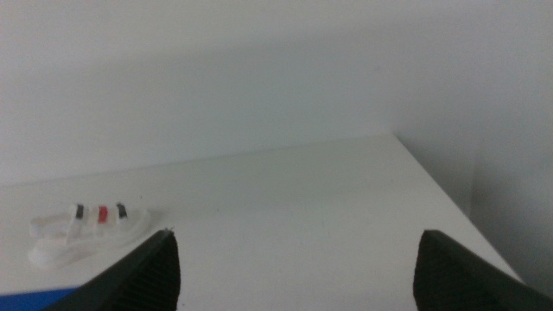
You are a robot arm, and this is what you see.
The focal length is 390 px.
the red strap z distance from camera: 18 inches.
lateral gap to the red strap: Left by 8 inches.
